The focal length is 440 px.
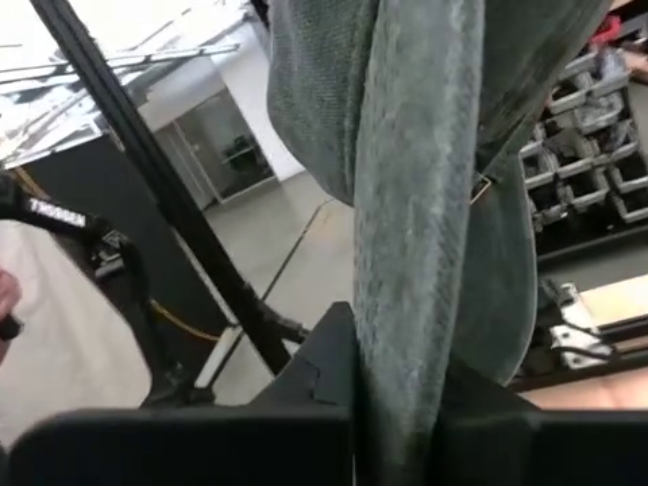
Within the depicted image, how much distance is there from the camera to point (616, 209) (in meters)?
2.279

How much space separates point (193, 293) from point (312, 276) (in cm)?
106.7

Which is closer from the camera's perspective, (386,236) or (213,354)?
(386,236)

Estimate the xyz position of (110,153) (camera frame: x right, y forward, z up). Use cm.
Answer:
(-155.5, 310.7, 65.0)

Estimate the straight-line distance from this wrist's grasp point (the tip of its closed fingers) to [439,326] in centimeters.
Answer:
4.5

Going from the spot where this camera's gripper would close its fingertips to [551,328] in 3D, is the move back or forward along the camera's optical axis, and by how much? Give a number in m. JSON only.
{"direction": "forward", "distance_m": 0.514}

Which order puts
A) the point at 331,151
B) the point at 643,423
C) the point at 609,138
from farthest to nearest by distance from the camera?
1. the point at 609,138
2. the point at 331,151
3. the point at 643,423

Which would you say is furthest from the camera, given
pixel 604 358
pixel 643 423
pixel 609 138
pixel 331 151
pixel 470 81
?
pixel 609 138

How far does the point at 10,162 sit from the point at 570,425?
3.073m

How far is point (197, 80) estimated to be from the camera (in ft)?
18.013

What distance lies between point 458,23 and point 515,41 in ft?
0.116

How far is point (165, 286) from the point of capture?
123.69 inches

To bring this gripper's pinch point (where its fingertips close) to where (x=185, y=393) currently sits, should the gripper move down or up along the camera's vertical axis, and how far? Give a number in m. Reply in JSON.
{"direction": "down", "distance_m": 0.259}

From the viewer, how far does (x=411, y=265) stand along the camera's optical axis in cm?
6.8

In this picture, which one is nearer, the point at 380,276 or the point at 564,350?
the point at 380,276

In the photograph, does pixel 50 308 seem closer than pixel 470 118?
No

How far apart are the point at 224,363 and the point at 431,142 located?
3569 millimetres

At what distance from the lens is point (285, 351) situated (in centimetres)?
68.6

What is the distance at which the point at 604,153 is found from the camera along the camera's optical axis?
2175 millimetres

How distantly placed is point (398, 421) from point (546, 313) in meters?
0.640

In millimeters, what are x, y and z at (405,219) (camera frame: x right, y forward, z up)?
(13, 70, 4)

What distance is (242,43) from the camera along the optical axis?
217.40 inches

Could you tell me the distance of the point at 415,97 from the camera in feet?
0.222

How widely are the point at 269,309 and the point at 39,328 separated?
2074 millimetres

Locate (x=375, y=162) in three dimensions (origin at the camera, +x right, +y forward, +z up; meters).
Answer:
(0.009, 0.078, 0.014)

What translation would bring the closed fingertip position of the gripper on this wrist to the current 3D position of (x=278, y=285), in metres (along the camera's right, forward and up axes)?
(-0.441, 4.019, -0.388)

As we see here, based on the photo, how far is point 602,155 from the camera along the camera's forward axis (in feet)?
7.134
